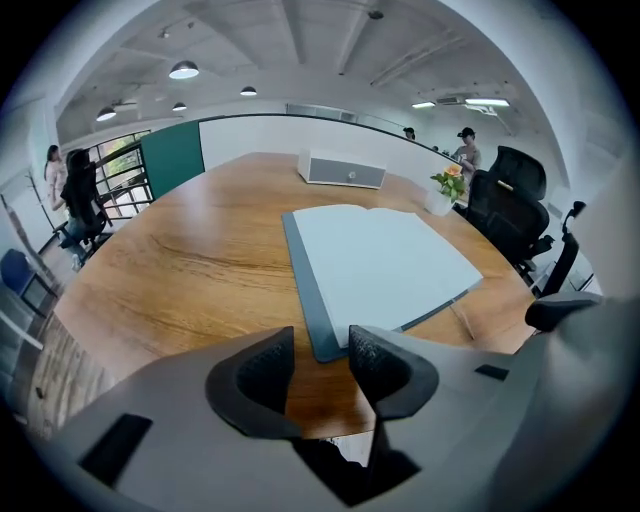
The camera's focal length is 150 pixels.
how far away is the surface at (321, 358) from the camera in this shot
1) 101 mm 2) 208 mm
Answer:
1)
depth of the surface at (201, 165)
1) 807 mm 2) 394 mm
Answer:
1)
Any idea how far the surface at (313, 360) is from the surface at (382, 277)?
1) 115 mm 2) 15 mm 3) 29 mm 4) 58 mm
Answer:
1)
